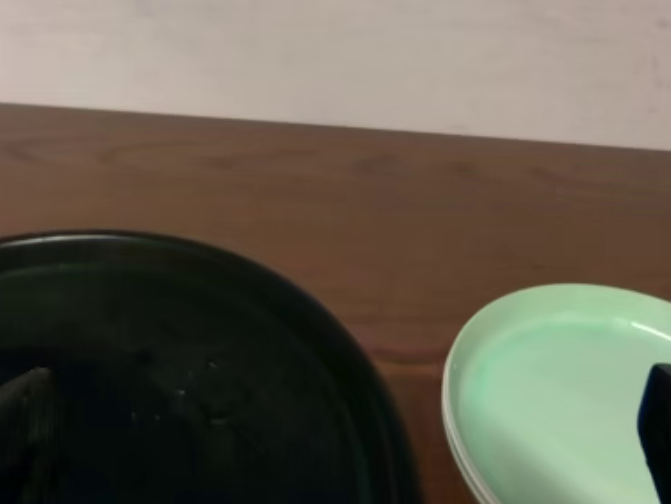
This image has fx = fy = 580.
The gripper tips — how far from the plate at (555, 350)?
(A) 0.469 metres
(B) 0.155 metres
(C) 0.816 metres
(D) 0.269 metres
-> (D) 0.269 metres
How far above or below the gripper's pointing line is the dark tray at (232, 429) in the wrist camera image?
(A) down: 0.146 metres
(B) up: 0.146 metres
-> (A) down: 0.146 metres
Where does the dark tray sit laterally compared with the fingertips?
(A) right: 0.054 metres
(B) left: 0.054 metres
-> (B) left: 0.054 metres
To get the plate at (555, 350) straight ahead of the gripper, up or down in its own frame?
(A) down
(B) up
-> (A) down
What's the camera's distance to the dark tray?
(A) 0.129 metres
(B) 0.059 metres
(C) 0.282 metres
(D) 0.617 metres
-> (C) 0.282 metres
